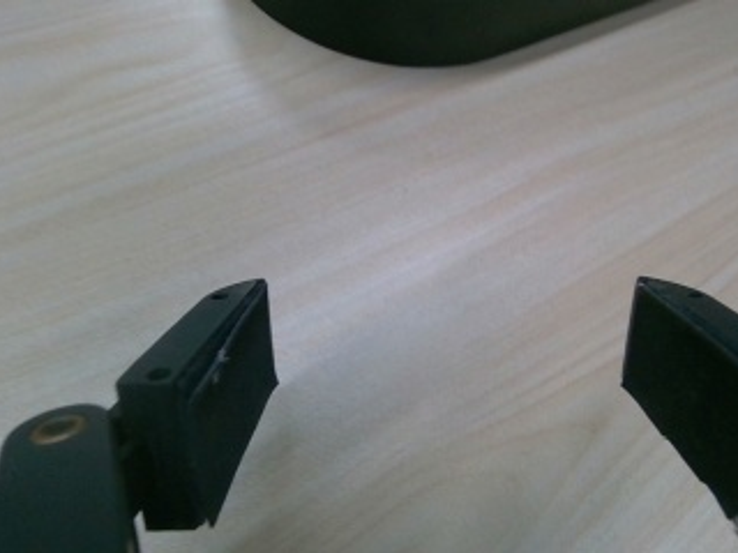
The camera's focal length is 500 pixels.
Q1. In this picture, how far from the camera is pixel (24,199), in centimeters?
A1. roughly 14.5 cm

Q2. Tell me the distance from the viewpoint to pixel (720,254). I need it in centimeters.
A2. roughly 16.6 cm

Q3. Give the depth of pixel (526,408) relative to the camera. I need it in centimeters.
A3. roughly 13.6 cm

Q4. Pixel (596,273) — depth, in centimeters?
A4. roughly 15.7 cm

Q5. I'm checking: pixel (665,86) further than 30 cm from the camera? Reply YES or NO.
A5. NO

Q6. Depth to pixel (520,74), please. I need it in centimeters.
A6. roughly 19.0 cm

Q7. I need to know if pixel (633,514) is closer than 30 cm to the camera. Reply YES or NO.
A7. YES

